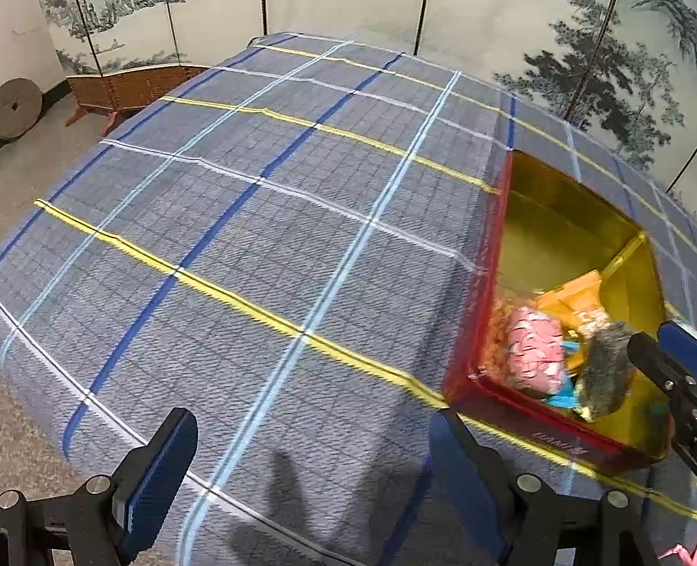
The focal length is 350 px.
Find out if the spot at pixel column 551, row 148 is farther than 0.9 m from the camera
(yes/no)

no

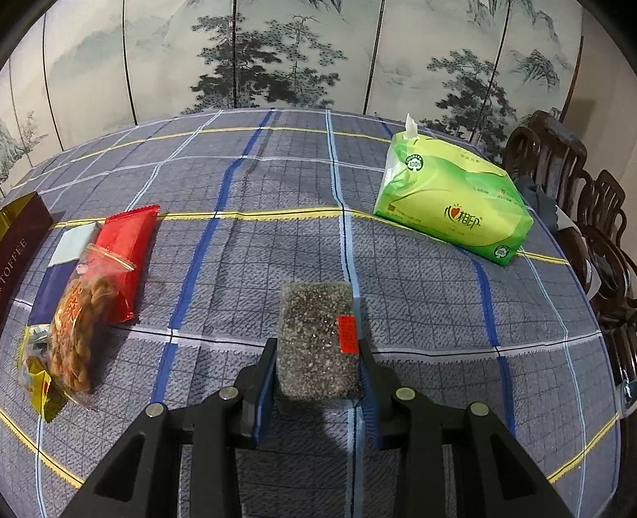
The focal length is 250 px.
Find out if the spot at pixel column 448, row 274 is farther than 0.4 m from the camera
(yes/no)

no

